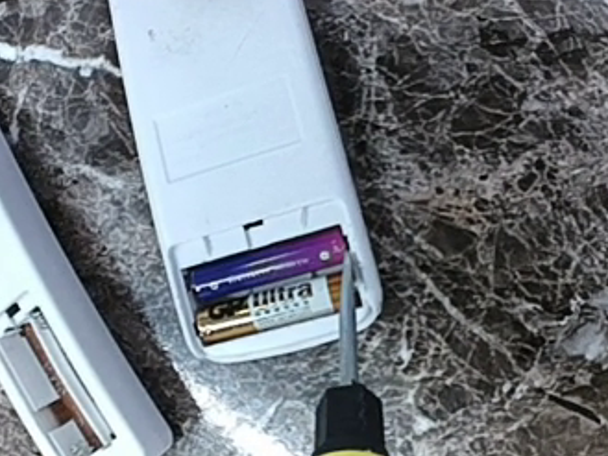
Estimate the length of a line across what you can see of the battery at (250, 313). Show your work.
Physical size ≈ 4.0 cm
Edge pixels: (196, 327), (341, 290)
Size in pixels = √((341 − 196)² + (327 − 290)²) = 150 px
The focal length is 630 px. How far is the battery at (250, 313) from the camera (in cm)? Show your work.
Depth = focal length × physical size ÷ size in pixels = 630 × 4.0 ÷ 150 = 16.8 cm
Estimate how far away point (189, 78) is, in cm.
16.1
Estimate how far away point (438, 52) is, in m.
0.17
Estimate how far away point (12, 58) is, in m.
0.19
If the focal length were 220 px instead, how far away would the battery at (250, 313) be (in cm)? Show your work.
Depth = focal length × physical size ÷ size in pixels = 220 × 4.0 ÷ 150 = 5.9 cm
